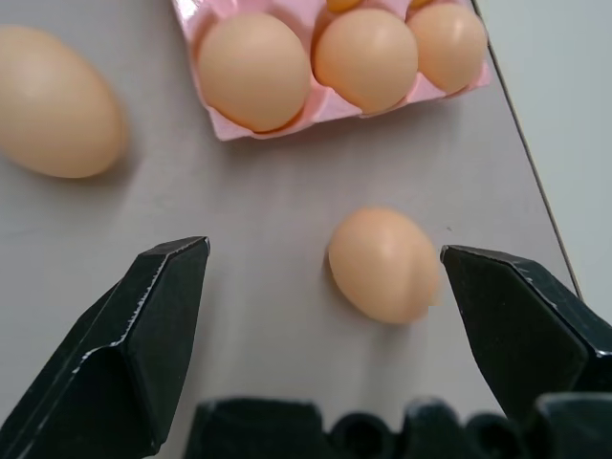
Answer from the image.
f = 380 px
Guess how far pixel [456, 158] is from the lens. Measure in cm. 18.9 cm
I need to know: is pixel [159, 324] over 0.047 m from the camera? Yes
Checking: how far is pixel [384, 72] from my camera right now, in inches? 5.4 in
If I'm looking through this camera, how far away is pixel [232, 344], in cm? 12.8 cm
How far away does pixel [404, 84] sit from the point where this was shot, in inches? 5.6 in
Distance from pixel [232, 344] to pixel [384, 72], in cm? 11.0 cm
